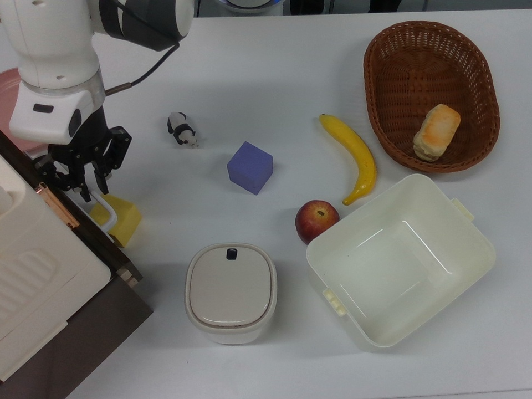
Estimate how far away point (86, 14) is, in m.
0.521
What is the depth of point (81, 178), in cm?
69.7
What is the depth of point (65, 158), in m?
0.656
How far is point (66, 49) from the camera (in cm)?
51.7
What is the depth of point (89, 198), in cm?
73.5
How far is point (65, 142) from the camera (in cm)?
55.0
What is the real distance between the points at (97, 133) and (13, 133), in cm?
10.6
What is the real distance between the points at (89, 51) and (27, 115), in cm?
9.8
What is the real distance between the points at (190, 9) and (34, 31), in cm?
17.1
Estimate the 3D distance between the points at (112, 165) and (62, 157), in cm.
8.1
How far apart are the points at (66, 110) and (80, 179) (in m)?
0.169
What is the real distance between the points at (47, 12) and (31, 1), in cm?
1.6
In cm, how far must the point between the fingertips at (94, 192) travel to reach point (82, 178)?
5.5
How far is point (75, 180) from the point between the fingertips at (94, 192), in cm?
5.6
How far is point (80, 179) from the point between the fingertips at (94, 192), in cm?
5.6
